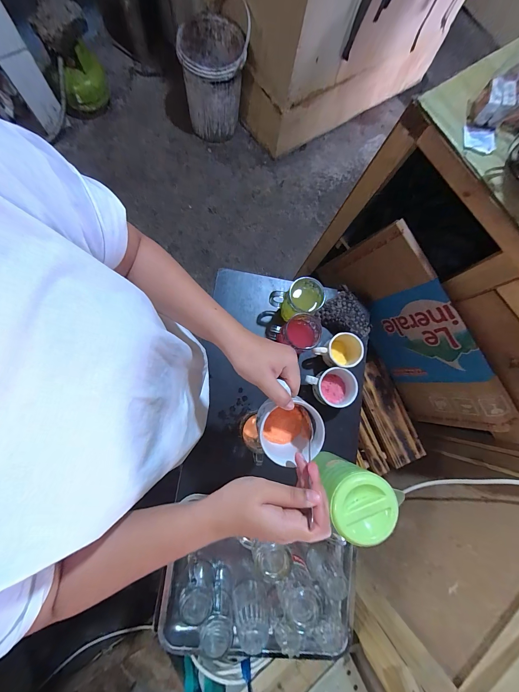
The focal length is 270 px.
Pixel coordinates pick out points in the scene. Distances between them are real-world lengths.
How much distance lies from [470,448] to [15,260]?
1041 millimetres

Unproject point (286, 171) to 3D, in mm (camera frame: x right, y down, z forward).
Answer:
(131, -905, 1463)

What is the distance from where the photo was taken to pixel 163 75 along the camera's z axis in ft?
4.75

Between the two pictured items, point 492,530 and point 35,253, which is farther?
point 492,530

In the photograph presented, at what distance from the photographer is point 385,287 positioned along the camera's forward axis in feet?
2.15

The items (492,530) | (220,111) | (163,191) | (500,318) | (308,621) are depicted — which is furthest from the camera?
(163,191)

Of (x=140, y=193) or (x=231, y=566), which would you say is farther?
(x=140, y=193)

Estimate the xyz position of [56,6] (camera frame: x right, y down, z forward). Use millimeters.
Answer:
(-779, -1288, 1061)

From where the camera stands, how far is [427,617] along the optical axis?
53.5 centimetres

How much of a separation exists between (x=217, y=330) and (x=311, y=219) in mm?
1339

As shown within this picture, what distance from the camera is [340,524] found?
1.389 ft

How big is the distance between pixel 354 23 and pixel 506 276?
1.23 metres

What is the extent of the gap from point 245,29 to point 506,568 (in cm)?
183.2

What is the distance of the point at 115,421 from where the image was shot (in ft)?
0.80

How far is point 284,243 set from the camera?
1.43 meters

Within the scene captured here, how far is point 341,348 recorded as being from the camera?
65.9 cm

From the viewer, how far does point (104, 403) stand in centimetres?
23.5

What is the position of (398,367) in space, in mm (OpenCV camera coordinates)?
(381, 62, 770)

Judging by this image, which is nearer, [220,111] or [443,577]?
[443,577]

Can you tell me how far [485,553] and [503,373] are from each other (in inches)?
14.85

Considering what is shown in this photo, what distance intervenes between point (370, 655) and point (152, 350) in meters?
0.71

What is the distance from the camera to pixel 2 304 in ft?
0.57

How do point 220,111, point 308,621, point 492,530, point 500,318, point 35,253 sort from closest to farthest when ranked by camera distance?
point 35,253 < point 308,621 < point 500,318 < point 492,530 < point 220,111
